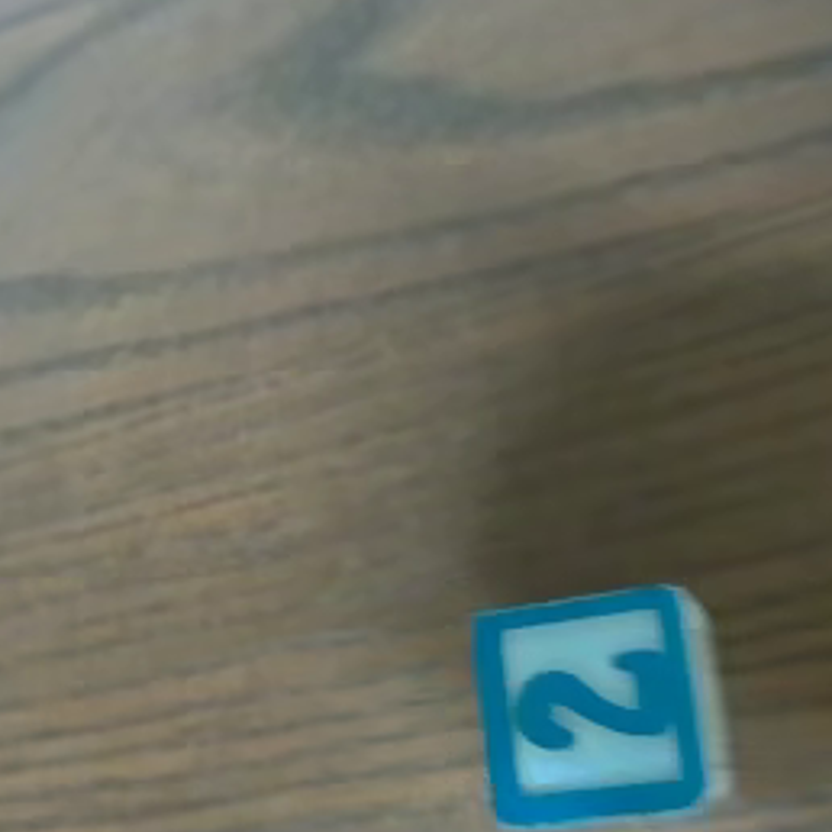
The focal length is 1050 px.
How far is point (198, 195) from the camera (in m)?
0.212
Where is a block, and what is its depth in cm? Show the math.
Position in the image: (594, 665)
Edges: (587, 598), (615, 822)
Size in the image = sqrt((615 - 587)**2 + (822 - 598)**2) = 226 px
Real size ~ 2.9 cm
Distance = focal length * real size / size in the image = 1050 * 2.9 / 226 = 13.5 cm
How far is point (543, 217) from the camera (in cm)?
18.8
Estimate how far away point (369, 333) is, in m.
0.195
